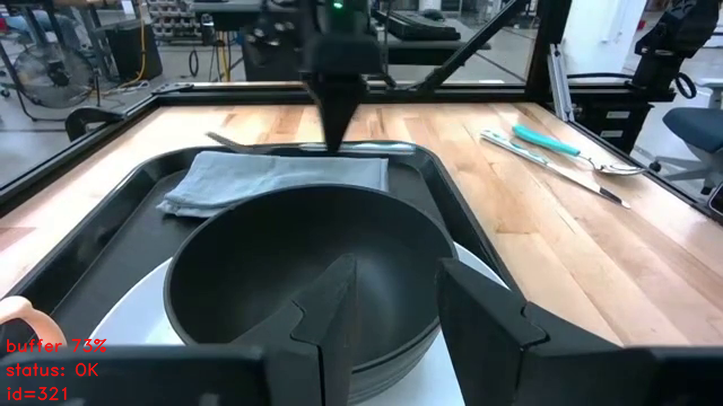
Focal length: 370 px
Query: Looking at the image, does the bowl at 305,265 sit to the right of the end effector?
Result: no
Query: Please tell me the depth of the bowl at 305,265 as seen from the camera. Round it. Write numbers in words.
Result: twenty-seven centimetres
